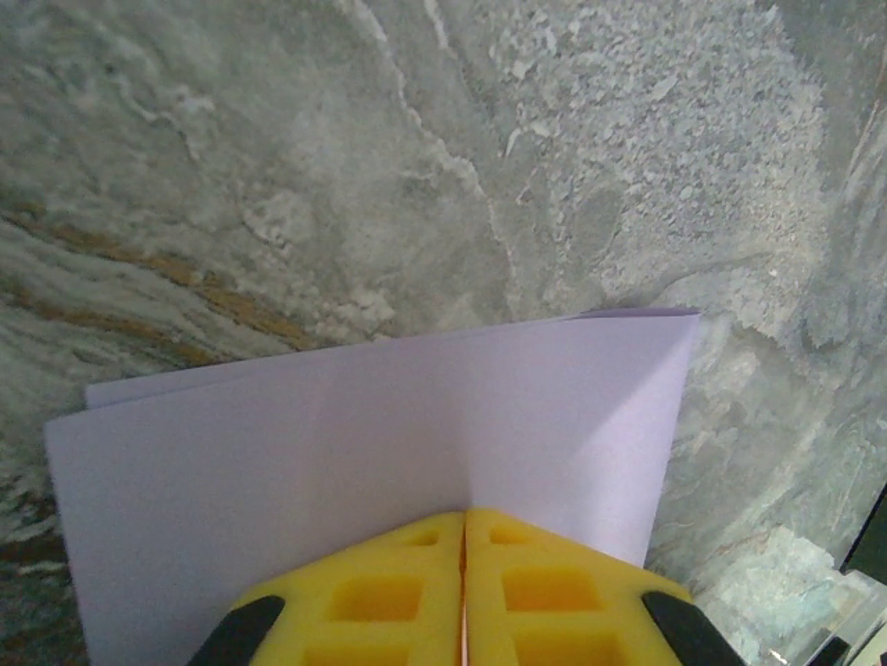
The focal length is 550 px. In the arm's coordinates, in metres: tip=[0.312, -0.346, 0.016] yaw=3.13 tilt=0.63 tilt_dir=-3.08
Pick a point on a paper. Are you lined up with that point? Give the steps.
Paper: pixel (198, 491)
Where the gripper would land if lowered straight down: (458, 538)
Gap right in the image ≈ -0.037 m
Gap up in the image ≈ 0.029 m
Image right, in the arm's axes = (cos(yaw), sin(yaw)) = (cos(3.13), sin(3.13)) = (-1.000, 0.012)
Image up, in the arm's axes = (-sin(yaw), cos(yaw)) = (-0.012, -1.000)
Move = gap right * image right + gap up * image up = -0.037 * (-1.000, 0.012) + 0.029 * (-0.012, -1.000) = (0.037, -0.029) m
Goal = tip + move = (0.312, -0.346) + (0.037, -0.029) = (0.349, -0.375) m
Length of the move = sqrt(0.037^2 + (-0.029)^2) = 0.047 m
Lined up (within 0.02 m)? 0.047 >= 0.02, so no
